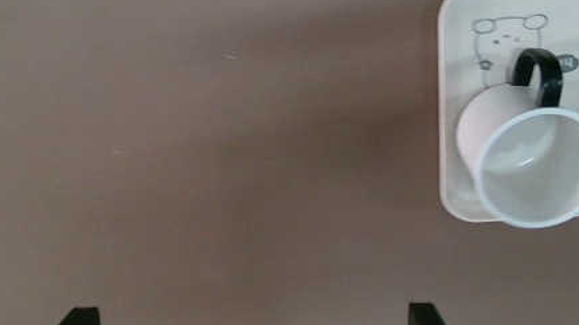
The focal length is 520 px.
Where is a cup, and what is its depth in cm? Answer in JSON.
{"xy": [535, 157], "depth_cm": 46.2}
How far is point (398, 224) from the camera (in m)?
0.49
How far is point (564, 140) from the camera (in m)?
0.44
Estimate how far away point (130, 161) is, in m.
0.49
